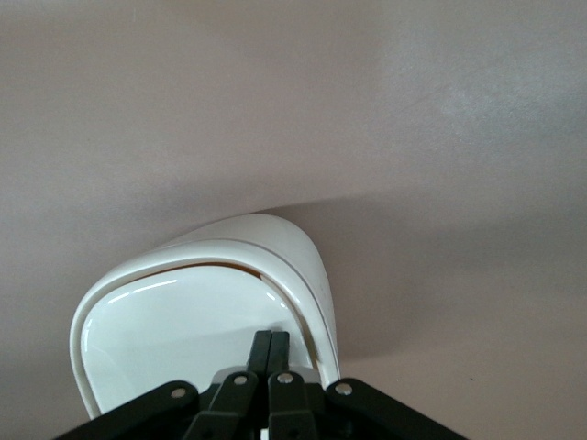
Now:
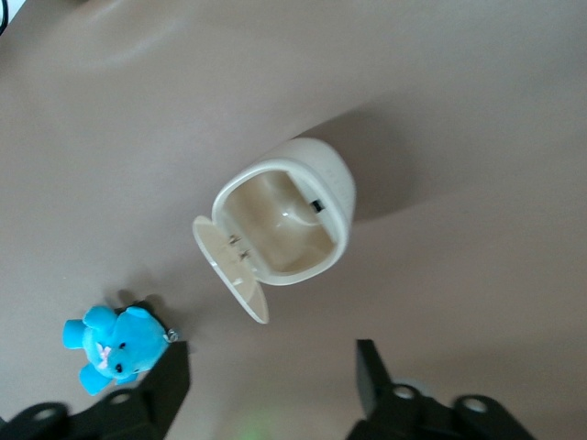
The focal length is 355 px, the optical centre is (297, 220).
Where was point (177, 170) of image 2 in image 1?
[44, 215]
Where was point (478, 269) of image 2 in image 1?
out of view
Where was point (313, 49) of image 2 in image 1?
[319, 100]
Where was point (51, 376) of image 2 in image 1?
out of view
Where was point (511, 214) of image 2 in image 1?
[531, 397]
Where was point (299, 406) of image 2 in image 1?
out of view
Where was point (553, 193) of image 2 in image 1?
out of view
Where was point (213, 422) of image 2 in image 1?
out of view
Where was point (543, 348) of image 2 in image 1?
out of view
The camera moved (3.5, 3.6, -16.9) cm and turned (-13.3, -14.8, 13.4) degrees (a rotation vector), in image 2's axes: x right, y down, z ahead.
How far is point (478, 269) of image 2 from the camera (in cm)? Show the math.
Same point in image 1: out of view, so can't triangulate
Depth by eye ≈ 46.6 cm
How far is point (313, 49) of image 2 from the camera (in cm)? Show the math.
Same point in image 1: (319, 100)
Lens distortion: small
Corrected for the turn = (319, 100) rotated by (13.3, 14.8, -13.4) degrees = (378, -23)
Disparity in y = -23 - 49 = -72 px
Pixels from centre = -23 - 220 = -243 px
Depth = (focal length × move down - pixels from centre × move ahead) / disparity = (355 × 3.6 - (-243) × (-16.9)) / (-72) = (1278 - 4106.7) / (-72) = -2828.7 / (-72) = 39.3 cm
